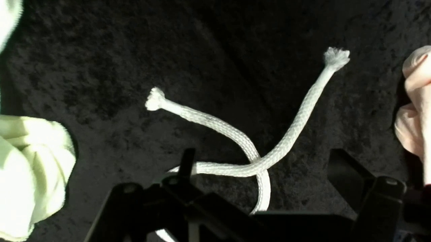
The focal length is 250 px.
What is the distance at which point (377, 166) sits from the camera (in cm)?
30.4

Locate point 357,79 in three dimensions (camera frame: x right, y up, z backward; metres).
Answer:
(0.161, 0.049, -0.281)

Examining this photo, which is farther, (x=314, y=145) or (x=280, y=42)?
(x=314, y=145)

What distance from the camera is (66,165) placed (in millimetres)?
272

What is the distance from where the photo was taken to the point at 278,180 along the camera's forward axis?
0.985ft

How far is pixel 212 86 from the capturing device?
272 millimetres

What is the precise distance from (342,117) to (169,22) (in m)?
0.221

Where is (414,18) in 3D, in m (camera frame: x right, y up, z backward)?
(0.217, 0.115, -0.271)

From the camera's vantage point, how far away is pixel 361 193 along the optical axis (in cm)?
12.6

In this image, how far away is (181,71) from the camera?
0.266 metres

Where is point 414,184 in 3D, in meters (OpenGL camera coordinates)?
(0.250, -0.078, -0.312)

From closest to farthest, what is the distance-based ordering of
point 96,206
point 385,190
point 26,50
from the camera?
point 385,190 → point 26,50 → point 96,206

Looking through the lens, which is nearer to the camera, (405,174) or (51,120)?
(51,120)

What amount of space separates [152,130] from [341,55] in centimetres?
21.7

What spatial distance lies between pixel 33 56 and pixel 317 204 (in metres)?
0.361

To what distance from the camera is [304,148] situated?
0.294 metres

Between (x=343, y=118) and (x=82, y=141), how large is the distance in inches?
11.81

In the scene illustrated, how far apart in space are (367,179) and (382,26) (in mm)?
225

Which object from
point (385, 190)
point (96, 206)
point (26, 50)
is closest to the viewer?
point (385, 190)

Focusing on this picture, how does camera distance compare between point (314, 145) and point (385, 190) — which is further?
point (314, 145)

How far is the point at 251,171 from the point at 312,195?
87 mm

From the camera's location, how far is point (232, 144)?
0.287 m

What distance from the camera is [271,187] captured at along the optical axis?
11.87 inches
